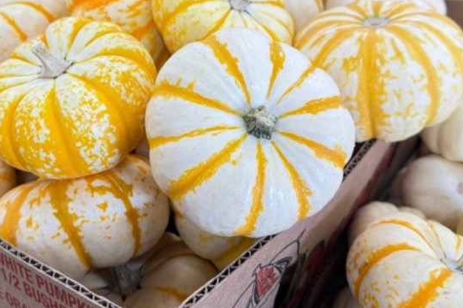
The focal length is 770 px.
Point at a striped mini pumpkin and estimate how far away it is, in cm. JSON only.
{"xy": [246, 134], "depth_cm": 33.3}
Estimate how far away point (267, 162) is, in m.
0.330
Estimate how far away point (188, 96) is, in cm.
33.4
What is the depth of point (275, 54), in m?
0.345
